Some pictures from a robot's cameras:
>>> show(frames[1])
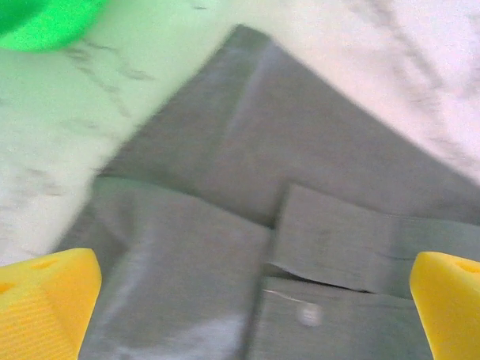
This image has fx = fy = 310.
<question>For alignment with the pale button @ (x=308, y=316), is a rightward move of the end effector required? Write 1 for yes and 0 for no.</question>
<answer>1</answer>
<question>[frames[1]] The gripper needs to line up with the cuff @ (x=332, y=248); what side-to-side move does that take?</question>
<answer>Close to 4.6 cm right.</answer>
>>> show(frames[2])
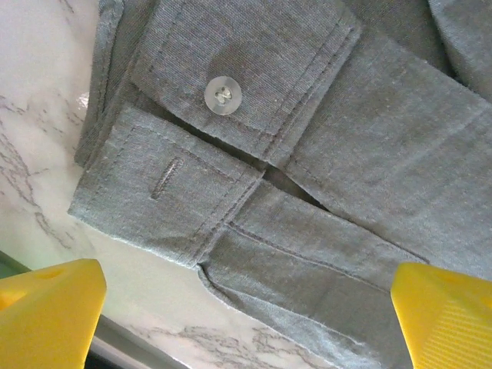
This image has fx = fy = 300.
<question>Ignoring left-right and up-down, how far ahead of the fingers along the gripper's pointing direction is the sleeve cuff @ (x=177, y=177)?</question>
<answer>2.9 cm ahead.</answer>
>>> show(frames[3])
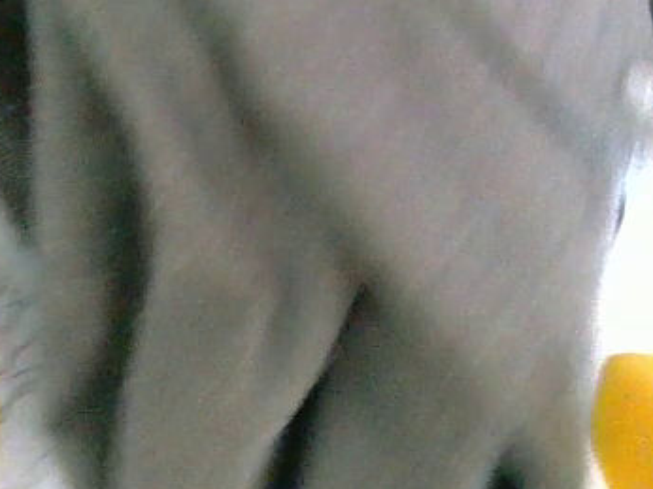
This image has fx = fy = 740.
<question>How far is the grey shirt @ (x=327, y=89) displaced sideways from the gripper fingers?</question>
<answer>I'd say 0.4 cm right.</answer>
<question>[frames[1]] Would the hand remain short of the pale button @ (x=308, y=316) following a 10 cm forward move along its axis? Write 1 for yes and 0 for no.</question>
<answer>0</answer>
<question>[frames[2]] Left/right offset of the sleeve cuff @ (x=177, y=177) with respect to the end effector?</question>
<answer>Maybe 2.6 cm left.</answer>
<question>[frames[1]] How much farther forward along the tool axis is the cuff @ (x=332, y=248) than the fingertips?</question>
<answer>Around 7.2 cm to go.</answer>
